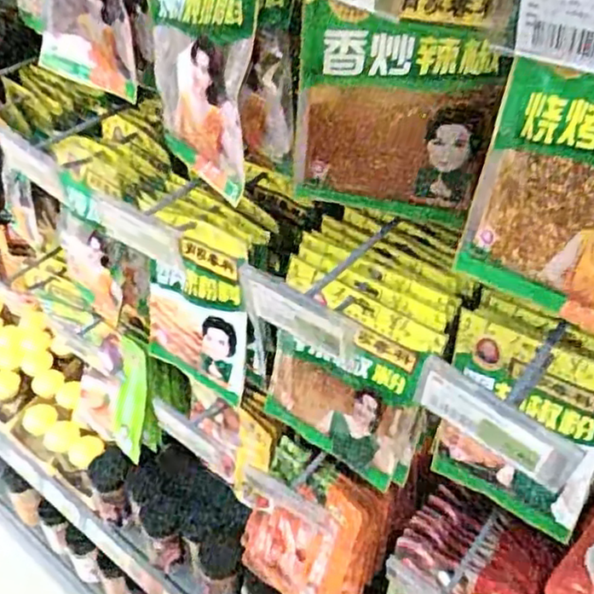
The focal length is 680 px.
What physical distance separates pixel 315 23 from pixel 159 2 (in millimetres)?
130

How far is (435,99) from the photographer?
0.438m

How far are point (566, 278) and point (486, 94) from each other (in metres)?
0.126

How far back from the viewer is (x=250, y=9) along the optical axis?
0.413 meters

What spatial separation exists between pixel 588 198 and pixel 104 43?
41.0cm

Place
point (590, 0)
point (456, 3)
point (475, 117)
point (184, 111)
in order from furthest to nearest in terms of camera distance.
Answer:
point (184, 111) > point (475, 117) > point (456, 3) > point (590, 0)

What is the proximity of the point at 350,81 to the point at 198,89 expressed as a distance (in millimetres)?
107

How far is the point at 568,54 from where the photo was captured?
0.264m

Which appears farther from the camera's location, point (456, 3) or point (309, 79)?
point (309, 79)

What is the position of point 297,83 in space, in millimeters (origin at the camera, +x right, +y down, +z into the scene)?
(1, -147, 465)

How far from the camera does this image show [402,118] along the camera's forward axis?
45.4 cm

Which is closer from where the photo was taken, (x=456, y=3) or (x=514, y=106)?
(x=514, y=106)

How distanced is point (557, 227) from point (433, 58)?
13.2 cm

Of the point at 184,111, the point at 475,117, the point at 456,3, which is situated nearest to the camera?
the point at 456,3

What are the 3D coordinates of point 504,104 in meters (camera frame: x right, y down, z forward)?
(0.109, -0.101, 0.356)

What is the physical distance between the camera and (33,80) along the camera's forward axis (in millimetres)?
765

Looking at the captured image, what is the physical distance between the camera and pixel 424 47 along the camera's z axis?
412 millimetres

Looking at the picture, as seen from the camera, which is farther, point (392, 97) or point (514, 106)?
point (392, 97)

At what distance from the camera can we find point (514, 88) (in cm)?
35.1

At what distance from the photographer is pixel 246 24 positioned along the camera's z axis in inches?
16.71

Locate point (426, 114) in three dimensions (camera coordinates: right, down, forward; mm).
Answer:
(85, -120, 446)

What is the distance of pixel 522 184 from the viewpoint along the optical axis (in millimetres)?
371

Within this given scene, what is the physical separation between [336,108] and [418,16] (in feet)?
0.288
